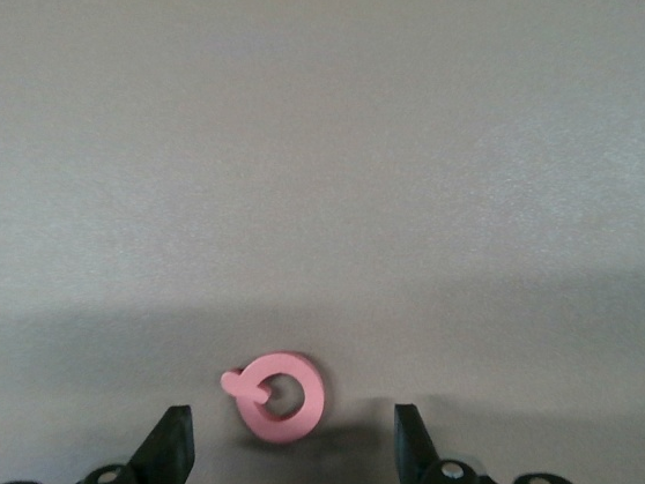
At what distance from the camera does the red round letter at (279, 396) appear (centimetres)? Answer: approx. 16.9 cm
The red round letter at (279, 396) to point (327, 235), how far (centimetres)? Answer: approx. 6.5 cm
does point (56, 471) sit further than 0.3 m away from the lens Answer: no
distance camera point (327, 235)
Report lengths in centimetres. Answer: approx. 17.2 cm
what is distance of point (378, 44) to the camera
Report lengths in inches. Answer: approx. 6.9 in
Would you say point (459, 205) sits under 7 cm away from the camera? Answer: no
